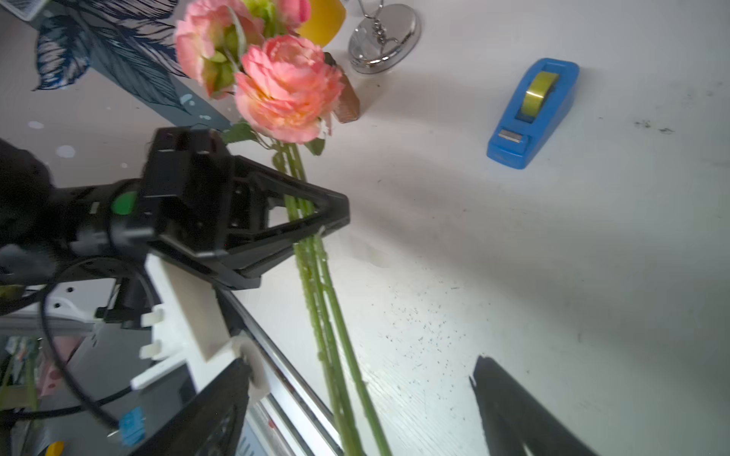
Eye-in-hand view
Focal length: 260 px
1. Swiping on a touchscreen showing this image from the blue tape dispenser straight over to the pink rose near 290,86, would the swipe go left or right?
Left.
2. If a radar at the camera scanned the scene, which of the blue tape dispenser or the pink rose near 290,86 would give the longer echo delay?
The blue tape dispenser.
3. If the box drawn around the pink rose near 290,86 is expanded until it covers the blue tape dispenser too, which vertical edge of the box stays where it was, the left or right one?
Left.
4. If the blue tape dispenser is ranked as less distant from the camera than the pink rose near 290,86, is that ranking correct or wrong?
Wrong.
